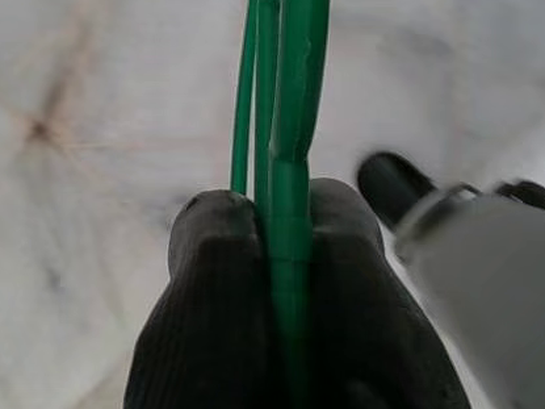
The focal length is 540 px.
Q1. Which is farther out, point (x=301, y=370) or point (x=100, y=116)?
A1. point (x=100, y=116)

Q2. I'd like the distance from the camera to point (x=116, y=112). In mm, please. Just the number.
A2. 671

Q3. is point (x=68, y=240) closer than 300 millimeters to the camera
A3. No.

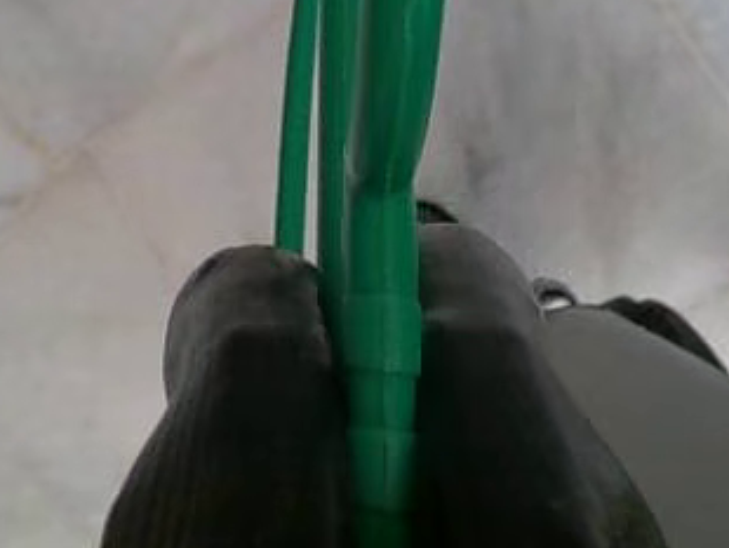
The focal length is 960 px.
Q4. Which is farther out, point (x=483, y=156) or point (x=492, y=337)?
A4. point (x=483, y=156)

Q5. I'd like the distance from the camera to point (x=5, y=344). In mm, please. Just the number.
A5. 656

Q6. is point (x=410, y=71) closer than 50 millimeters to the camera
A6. No.

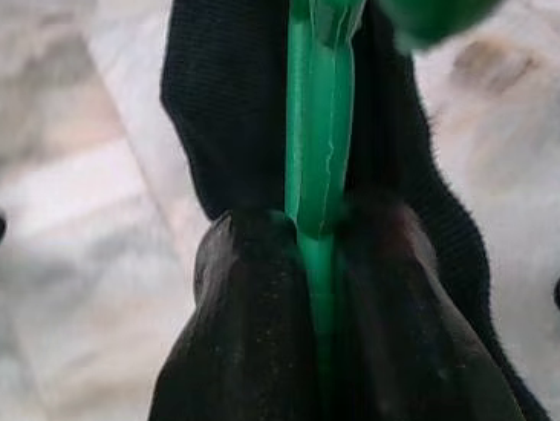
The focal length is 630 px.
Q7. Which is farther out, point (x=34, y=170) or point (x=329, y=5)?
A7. point (x=34, y=170)

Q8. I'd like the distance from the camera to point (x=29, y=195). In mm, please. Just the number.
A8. 977

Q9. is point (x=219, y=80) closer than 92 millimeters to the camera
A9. No.

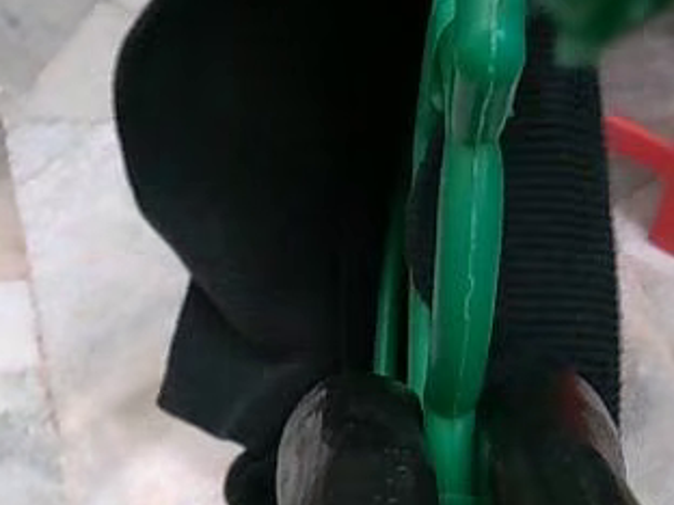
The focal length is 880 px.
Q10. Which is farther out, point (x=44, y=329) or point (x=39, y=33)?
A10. point (x=39, y=33)

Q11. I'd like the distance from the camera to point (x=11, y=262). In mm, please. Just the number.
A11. 966

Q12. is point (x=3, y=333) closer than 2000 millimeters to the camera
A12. Yes.

